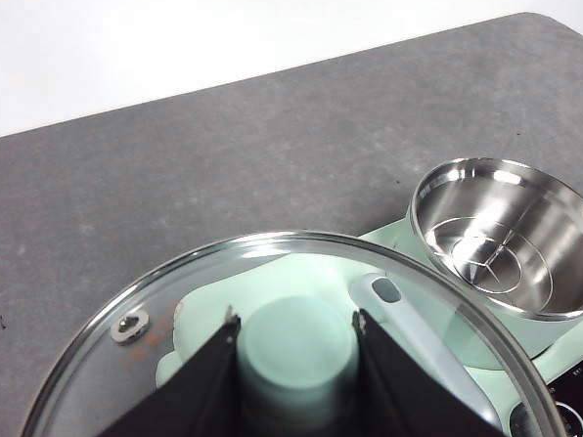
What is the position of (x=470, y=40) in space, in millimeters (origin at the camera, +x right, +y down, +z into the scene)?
(328, -326, 814)

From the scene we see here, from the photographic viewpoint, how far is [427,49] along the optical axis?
30.87 inches

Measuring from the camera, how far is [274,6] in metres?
0.636

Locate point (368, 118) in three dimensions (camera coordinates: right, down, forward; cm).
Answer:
(11.2, -14.6, 64.7)

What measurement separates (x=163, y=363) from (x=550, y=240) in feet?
1.162

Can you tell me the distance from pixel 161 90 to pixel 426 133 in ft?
1.258

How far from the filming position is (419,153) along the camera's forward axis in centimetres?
60.5

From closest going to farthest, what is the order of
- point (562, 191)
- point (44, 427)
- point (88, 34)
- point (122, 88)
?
1. point (44, 427)
2. point (562, 191)
3. point (88, 34)
4. point (122, 88)

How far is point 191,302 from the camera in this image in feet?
0.557

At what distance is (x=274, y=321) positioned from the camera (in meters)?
0.109

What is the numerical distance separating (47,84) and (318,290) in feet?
1.753

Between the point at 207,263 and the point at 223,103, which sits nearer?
the point at 207,263

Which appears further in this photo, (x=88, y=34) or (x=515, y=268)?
(x=88, y=34)

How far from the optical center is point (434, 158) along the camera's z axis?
23.60 inches

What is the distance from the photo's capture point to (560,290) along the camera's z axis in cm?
37.0

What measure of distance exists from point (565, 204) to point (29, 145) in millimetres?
600

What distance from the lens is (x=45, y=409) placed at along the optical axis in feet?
0.451

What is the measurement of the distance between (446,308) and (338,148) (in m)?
0.447

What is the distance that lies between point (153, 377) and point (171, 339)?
0.014m

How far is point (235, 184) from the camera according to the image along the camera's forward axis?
54.6 centimetres

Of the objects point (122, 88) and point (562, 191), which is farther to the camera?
point (122, 88)

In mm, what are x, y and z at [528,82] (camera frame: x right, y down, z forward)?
(393, -225, 736)

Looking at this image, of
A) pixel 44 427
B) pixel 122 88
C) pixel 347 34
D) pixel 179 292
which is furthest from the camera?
pixel 347 34
